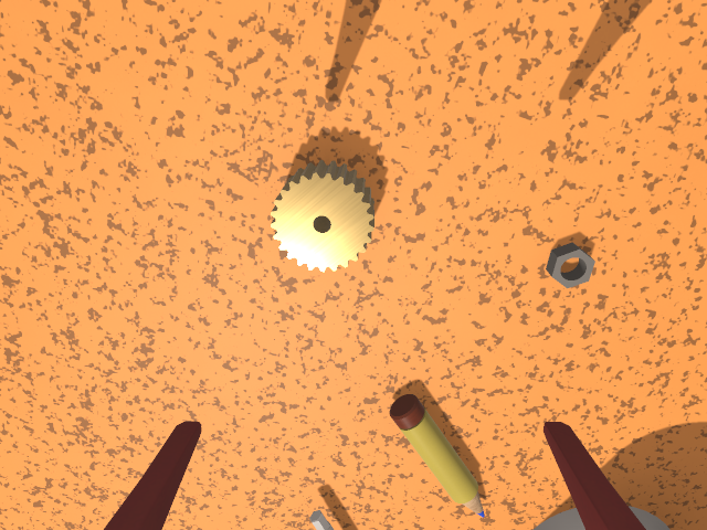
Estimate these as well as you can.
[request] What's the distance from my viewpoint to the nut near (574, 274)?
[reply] 0.213 metres
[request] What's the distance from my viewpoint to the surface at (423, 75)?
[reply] 0.188 metres
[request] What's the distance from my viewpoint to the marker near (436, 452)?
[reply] 0.242 metres
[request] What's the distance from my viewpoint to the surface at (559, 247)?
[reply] 0.212 metres
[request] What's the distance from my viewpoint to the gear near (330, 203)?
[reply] 0.186 metres
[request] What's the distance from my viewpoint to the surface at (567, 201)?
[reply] 0.205 metres
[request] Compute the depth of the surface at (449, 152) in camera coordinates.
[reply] 0.199 metres
